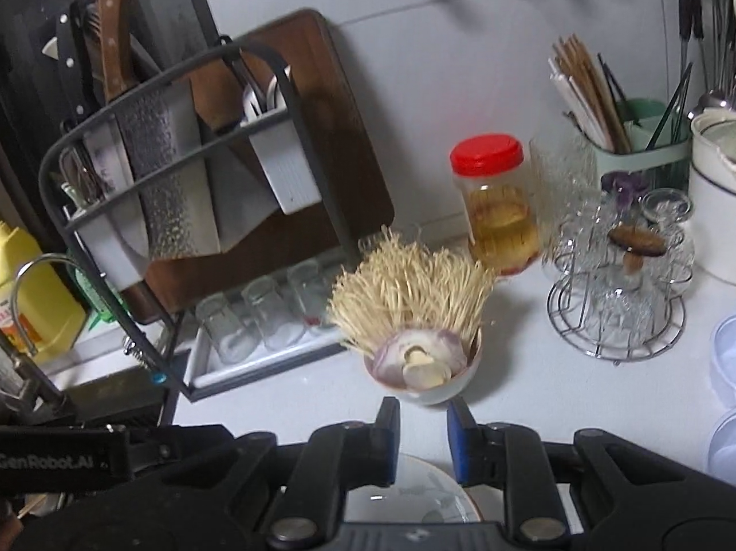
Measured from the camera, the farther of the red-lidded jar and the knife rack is the red-lidded jar.
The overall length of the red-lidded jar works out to 18.6 centimeters.
